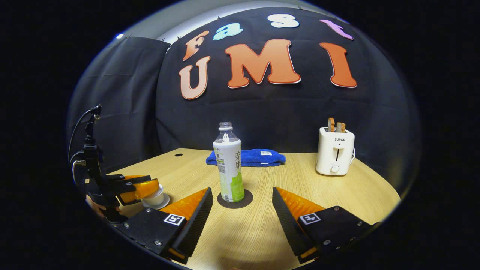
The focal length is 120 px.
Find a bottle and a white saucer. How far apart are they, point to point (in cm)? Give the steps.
Bottle: pixel (227, 143), depth ~ 21.4 cm
White saucer: pixel (165, 201), depth ~ 22.2 cm
Difference in the image plane ~ 24.2 cm
Depth difference = 22.2 - 21.4 = 0.8 cm
Total distance = sqrt(difference in the image plane**2 + depth difference**2) = sqrt(24.2**2 + 0.8**2) = 24.2 cm
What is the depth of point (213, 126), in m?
0.641
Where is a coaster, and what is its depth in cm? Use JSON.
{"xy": [234, 205], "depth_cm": 24.6}
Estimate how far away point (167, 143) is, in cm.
84.7
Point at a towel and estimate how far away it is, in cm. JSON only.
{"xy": [257, 158], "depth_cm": 48.0}
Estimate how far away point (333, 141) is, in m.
0.268
